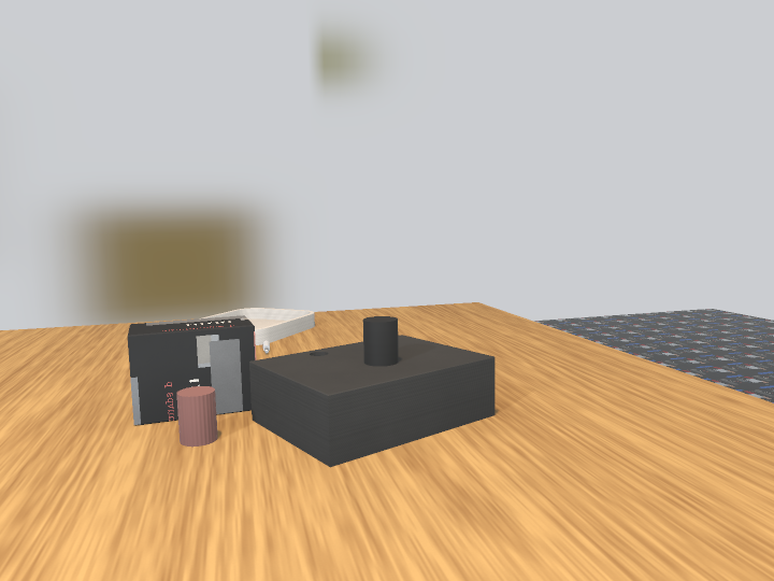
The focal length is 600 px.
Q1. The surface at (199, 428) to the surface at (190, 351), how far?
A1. 6.2 cm

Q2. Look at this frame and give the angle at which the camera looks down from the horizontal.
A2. 7°

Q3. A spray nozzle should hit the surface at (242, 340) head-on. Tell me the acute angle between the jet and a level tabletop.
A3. 0°

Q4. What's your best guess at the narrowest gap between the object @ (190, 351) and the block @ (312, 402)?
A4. 1.6 cm

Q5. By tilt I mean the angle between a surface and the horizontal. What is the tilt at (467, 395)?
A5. 90°

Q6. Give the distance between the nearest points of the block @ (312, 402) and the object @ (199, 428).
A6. 2.8 cm

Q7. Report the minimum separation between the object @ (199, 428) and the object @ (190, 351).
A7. 3.0 cm

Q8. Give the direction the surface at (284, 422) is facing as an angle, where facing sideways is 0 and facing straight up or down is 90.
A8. 0°

